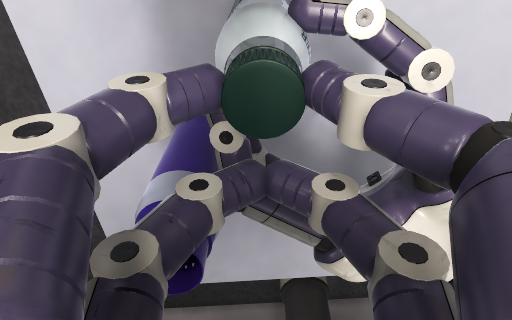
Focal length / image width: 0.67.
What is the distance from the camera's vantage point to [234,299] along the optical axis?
6.014 feet

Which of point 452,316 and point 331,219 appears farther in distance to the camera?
point 331,219

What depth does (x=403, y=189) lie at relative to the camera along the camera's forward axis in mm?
280

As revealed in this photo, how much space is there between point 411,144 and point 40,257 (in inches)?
4.57

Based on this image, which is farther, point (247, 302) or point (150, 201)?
point (247, 302)

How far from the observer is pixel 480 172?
0.308 ft

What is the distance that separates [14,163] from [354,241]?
133 millimetres

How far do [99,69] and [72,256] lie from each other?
40.2 cm

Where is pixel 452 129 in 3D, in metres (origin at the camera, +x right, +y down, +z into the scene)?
(0.065, -0.010, 0.116)

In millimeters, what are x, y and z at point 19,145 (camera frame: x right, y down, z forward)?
(-70, -4, 103)

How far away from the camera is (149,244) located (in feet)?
0.49

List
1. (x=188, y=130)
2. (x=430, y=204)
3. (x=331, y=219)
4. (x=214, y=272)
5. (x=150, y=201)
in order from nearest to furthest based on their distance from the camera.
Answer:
(x=331, y=219) → (x=430, y=204) → (x=150, y=201) → (x=188, y=130) → (x=214, y=272)

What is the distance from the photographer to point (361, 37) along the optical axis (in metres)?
0.22

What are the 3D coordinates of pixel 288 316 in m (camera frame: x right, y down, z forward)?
(0.105, 0.505, 1.120)

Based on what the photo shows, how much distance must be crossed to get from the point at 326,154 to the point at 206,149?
0.650ft

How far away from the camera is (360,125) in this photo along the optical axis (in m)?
0.14

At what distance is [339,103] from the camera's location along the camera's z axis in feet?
0.50

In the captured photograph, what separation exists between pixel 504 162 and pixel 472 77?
1.313 ft

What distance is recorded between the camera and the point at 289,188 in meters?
0.20

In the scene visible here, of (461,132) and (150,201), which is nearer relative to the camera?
(461,132)

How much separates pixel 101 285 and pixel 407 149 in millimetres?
125

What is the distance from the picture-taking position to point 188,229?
0.17 meters

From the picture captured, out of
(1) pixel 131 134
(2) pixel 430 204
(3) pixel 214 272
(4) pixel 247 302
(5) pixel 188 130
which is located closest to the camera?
(1) pixel 131 134
